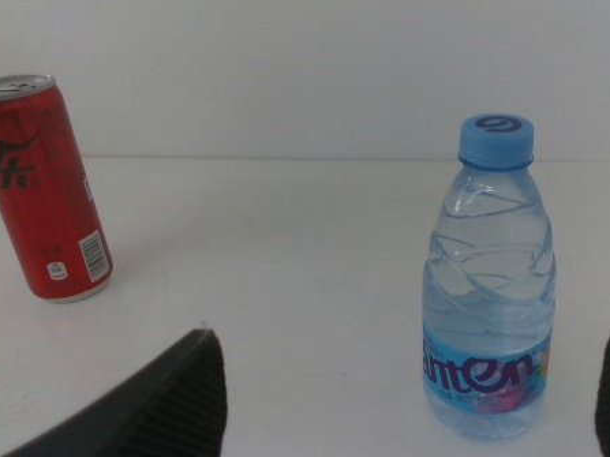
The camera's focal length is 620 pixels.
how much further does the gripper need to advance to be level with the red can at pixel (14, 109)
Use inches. 10.5
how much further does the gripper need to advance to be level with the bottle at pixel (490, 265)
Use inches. 5.5
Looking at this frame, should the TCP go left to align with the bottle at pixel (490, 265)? no
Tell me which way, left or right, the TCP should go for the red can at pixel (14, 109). left
